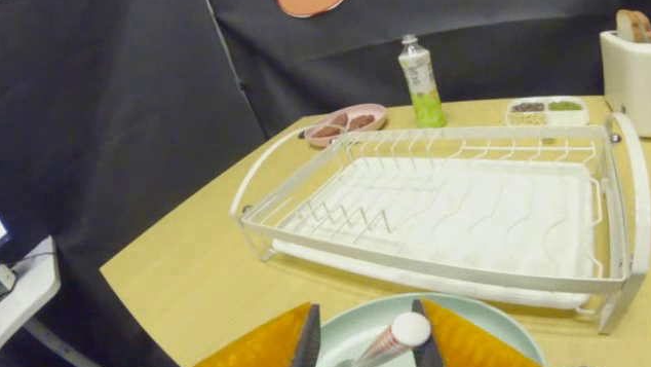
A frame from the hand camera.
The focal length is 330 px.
1. So how far away from us is the dish rack near x=452, y=210 in this picture (meters)? Roughly is fine. Answer in JSON.
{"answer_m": 0.37}
2. Length of the straight line joining the dish rack near x=452, y=210 and pixel x=217, y=273 (meters)? Roughly is fine. Answer in JSON.
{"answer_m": 0.31}
3. Find out if pixel x=375, y=10 is farther than 1 m from the camera
Answer in JSON.
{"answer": false}
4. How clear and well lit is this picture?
It is brightly lit but a little soft, with fine details slightly blurred.
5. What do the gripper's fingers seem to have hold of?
A small whitish cylinder with a rounded end
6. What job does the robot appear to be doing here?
Handling a small cylindrical item over a plate
